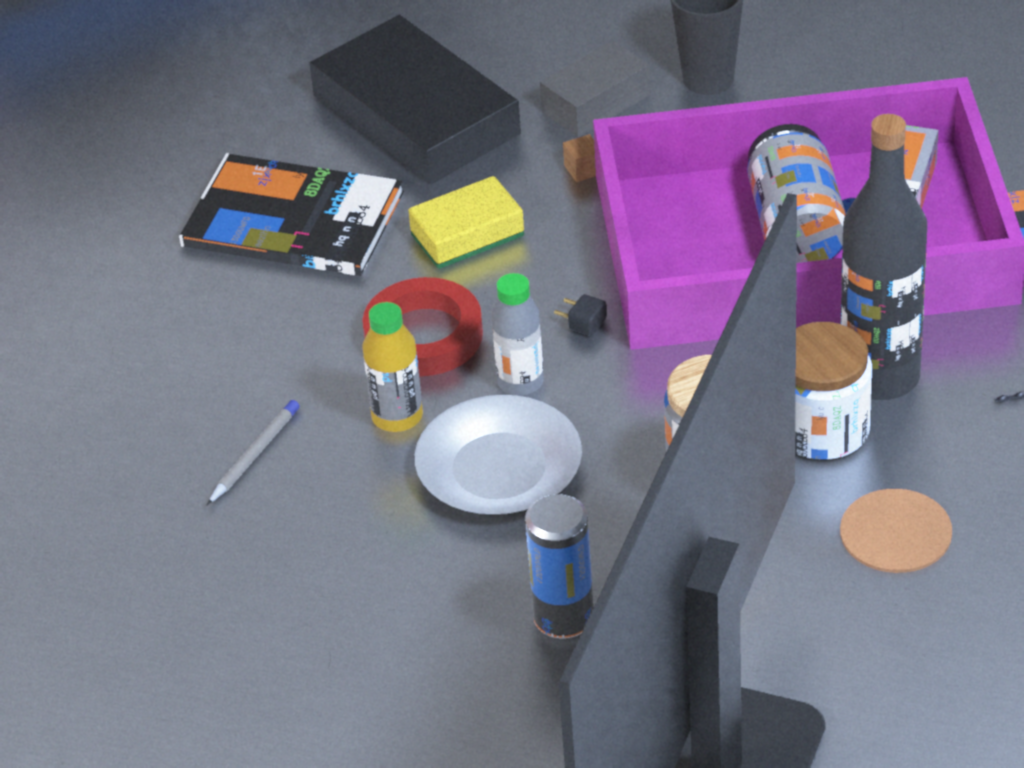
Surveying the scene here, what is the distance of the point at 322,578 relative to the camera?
273.4cm

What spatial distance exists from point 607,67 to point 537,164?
0.134 meters

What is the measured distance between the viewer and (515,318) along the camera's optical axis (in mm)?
2824

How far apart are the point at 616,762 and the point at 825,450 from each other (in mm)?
629

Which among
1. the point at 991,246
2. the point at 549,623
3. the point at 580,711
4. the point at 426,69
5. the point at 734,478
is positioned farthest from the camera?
the point at 426,69

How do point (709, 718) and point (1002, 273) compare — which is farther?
point (1002, 273)

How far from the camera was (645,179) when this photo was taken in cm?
309.9

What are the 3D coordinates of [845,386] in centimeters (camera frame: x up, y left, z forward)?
(-0.2, -30.0, 274.1)

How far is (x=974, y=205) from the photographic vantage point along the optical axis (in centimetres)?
304.1

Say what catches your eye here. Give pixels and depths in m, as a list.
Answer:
- jar (803,175): 2.963 m
- box (415,98): 3.148 m

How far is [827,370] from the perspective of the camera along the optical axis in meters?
2.741

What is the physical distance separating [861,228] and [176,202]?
766 millimetres

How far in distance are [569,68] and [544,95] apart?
0.129ft

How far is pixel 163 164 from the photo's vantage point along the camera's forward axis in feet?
10.390

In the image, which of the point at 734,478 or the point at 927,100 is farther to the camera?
the point at 927,100

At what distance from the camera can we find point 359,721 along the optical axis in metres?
2.611

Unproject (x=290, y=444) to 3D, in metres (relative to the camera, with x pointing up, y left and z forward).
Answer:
(-0.057, 0.208, 2.859)

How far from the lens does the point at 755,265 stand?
2.355m
